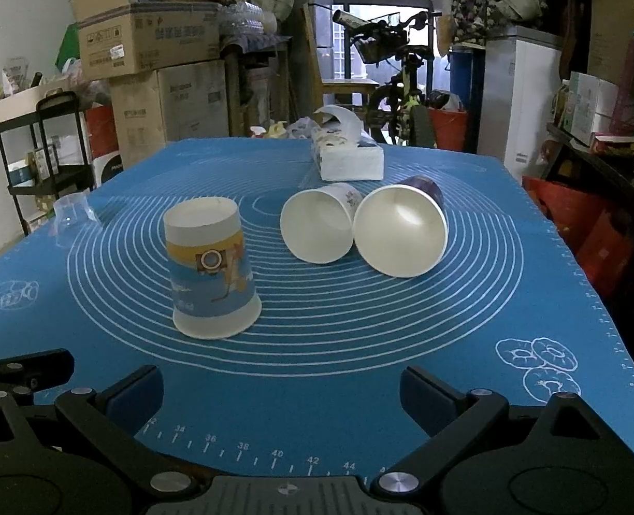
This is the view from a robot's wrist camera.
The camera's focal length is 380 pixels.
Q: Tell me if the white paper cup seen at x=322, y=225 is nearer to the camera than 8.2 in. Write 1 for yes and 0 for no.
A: 0
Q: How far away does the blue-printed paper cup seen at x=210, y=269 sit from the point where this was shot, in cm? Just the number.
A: 24.8
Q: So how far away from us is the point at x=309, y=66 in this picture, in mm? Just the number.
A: 2173
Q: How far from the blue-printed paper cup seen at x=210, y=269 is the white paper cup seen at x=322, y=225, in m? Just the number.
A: 0.126
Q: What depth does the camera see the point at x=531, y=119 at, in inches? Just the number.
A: 54.1
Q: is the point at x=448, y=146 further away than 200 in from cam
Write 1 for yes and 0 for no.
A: 0
